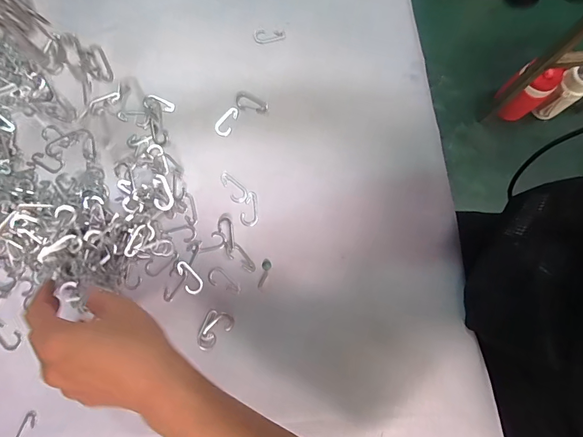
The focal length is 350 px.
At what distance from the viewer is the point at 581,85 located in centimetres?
110.5

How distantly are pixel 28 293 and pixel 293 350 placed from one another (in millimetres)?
274

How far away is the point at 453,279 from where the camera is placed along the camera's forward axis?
14.00 inches

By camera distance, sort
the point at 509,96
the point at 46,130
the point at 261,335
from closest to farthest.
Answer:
the point at 261,335, the point at 46,130, the point at 509,96

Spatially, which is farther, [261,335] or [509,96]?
[509,96]

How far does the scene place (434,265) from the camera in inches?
14.15

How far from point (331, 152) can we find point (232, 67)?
0.514 feet

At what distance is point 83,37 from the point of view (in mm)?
409

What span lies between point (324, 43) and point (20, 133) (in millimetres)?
360

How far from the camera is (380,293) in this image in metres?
0.358

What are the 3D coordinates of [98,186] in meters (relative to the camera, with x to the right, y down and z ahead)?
(-0.205, -0.035, 0.372)

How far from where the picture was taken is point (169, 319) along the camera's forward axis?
1.155 feet

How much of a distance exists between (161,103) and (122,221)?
0.146 m

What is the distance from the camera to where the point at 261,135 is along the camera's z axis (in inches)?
15.60

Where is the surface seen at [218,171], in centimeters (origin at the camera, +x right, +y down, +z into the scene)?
(-8.0, -5.2, 38.3)

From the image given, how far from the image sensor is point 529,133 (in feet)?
4.099

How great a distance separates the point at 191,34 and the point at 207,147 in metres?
0.142

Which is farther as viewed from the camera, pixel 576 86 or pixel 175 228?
pixel 576 86

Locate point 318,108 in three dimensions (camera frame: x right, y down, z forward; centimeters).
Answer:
(3.1, -12.8, 40.5)

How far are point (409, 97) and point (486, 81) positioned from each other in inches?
43.31

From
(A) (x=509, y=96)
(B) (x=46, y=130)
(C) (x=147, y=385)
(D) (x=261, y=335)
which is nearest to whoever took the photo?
(C) (x=147, y=385)

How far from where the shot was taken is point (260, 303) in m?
0.354
